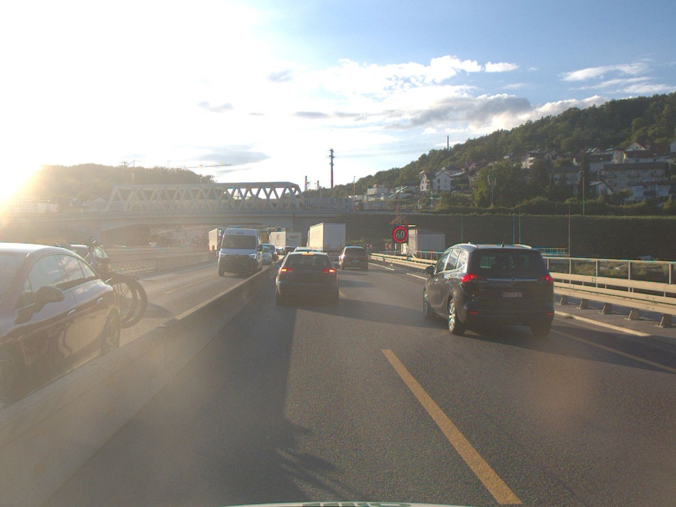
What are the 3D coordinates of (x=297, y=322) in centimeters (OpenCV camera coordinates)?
(-85, 138, 1425)

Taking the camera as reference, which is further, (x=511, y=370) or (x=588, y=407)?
(x=511, y=370)

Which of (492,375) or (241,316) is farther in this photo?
(241,316)

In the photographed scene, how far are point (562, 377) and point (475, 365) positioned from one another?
121cm

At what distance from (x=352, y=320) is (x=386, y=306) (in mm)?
4008

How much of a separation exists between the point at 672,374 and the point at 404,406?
13.8ft

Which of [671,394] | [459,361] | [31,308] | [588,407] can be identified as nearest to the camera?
[31,308]

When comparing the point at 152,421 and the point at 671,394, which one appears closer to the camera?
the point at 152,421

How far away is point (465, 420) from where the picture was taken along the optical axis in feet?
20.6

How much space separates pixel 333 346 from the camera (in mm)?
10845

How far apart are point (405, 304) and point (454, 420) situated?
13.2m

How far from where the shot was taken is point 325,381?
799cm

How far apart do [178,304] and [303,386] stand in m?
11.1

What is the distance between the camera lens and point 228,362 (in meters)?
9.21

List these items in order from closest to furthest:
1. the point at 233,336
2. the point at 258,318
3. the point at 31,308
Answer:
the point at 31,308, the point at 233,336, the point at 258,318

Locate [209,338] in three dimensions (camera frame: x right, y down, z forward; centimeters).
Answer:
(-201, 127, 1069)

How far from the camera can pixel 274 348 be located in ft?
34.8

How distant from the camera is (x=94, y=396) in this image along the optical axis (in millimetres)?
4965

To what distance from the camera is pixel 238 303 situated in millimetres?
15787

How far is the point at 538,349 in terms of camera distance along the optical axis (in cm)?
1100

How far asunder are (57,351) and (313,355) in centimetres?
422

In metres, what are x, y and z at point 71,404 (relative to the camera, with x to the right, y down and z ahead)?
(-1.77, 0.96, 4.48)

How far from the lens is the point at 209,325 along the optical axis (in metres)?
11.2
